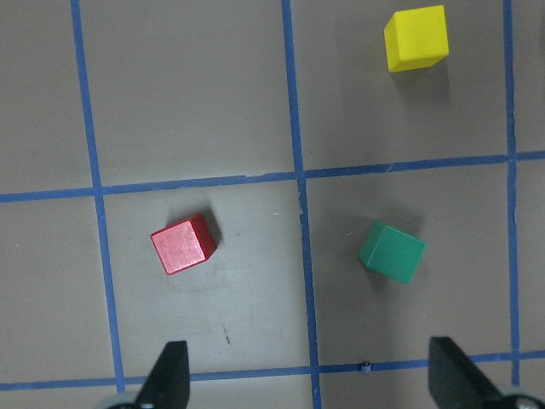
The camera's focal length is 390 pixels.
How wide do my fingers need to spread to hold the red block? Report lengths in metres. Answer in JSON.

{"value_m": 0.061}

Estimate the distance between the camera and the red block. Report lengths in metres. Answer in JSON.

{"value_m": 0.415}

